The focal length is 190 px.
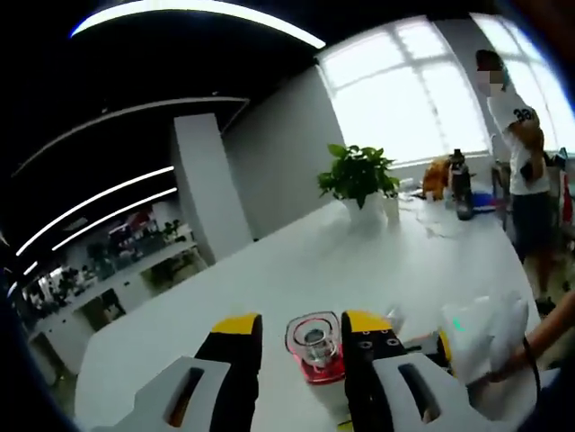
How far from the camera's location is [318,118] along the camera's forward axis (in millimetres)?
2231

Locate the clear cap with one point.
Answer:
[317,346]

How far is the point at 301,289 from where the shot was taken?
47.5 centimetres

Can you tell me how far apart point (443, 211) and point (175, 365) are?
875 mm

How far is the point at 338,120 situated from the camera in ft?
6.805

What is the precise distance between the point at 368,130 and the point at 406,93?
68.7 centimetres

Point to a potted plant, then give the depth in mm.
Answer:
[359, 175], 733 mm

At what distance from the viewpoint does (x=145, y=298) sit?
152.6cm

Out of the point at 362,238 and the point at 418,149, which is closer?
the point at 362,238

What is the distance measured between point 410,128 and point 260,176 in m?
2.612

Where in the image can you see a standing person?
(522,154)

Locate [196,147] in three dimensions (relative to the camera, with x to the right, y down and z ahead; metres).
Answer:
(-1.475, -1.183, 2.340)

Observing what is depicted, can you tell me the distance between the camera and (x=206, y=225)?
2.472m

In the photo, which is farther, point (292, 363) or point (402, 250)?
point (402, 250)

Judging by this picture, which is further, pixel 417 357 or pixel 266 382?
pixel 266 382

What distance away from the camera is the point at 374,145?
1.975 meters

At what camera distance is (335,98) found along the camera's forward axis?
6.555ft

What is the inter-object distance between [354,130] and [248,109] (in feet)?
6.967

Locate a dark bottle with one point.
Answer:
(461, 184)

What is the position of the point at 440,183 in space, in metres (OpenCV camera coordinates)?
(0.696, -0.216, 0.711)

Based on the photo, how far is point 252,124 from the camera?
3063 mm
